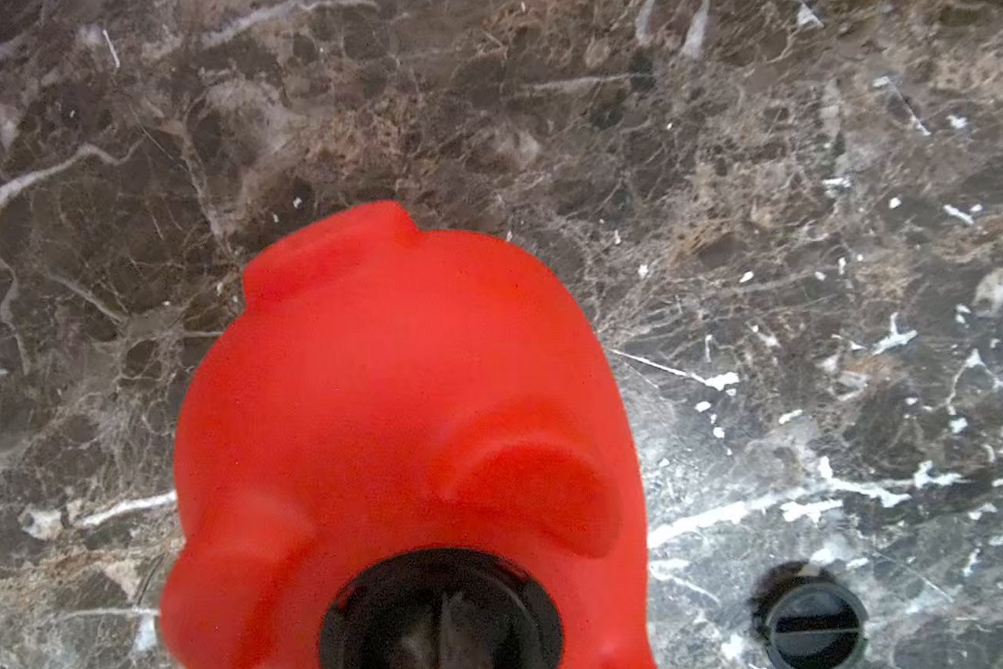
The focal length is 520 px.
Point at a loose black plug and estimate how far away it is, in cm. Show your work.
Location: (811, 622)
Edges: (762, 645), (854, 594)
Size in pixels = √((854 − 762)² + (645 − 594)²) = 105 px
Physical size ≈ 3.5 cm
Depth = focal length × physical size / size in pixels = 520 × 3.5 / 105 = 17.3 cm
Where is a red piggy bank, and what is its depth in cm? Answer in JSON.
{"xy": [407, 433], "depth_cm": 8.0}
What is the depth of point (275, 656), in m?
0.090
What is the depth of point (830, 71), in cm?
16.8
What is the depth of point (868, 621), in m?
0.186
